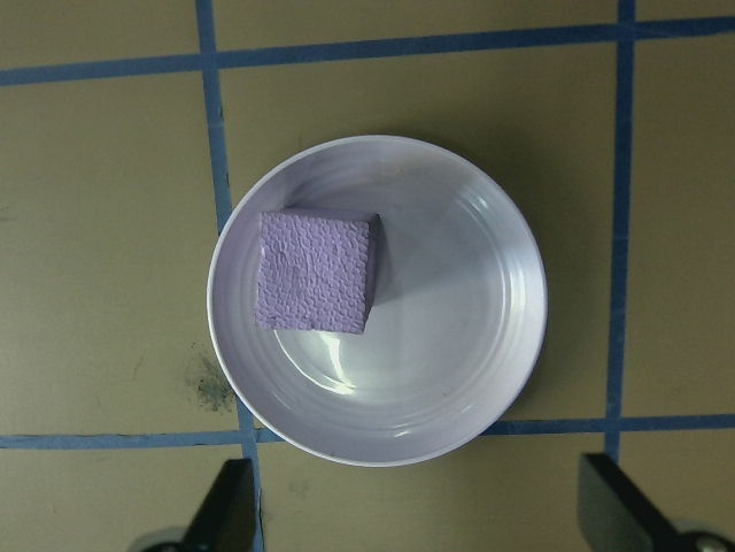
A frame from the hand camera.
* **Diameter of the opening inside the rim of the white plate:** 18.9 cm
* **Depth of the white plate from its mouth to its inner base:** 2.3 cm
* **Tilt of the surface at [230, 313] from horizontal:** 35 deg
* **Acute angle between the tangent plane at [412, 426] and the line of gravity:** 53 deg
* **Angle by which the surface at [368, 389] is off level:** 3 deg
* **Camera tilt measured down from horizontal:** 78 deg
